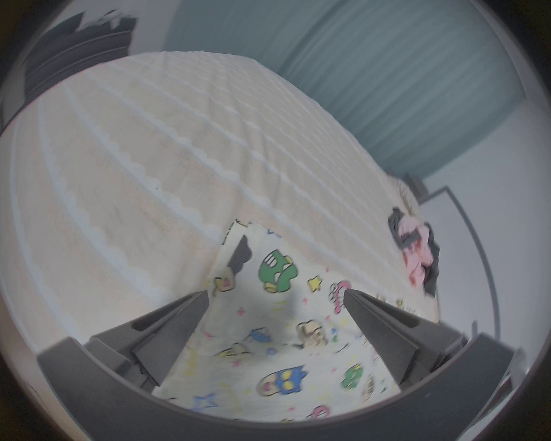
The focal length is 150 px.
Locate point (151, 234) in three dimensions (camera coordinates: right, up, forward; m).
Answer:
(-0.114, -0.013, 0.113)

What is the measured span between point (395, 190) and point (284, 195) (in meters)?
1.15

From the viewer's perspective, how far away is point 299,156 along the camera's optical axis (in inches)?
12.42

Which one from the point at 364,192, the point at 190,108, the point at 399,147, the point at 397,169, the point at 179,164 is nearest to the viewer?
the point at 179,164

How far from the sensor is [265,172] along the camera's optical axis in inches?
9.08

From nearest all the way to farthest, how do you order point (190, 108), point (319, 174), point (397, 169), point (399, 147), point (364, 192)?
point (190, 108) < point (319, 174) < point (364, 192) < point (399, 147) < point (397, 169)

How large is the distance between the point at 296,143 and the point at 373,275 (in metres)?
0.35

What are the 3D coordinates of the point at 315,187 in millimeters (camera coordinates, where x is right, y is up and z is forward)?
(82, 68, 292)

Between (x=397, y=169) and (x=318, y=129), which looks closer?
(x=318, y=129)

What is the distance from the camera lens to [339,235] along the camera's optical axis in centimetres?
26.3

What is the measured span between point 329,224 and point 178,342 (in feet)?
0.86

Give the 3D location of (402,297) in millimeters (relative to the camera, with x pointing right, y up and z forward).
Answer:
(372, -224, 321)

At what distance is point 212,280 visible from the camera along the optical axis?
12.7 cm

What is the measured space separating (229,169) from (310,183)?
163mm

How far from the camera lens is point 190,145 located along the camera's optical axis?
6.91 inches

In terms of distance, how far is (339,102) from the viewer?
1.01 m

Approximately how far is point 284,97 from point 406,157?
59.19 inches

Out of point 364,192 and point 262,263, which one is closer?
point 262,263

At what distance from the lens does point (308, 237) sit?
0.22m

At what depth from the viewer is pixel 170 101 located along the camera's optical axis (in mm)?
188

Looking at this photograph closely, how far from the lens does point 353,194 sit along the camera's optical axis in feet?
1.27

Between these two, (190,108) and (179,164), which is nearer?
(179,164)

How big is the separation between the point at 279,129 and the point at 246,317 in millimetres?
378
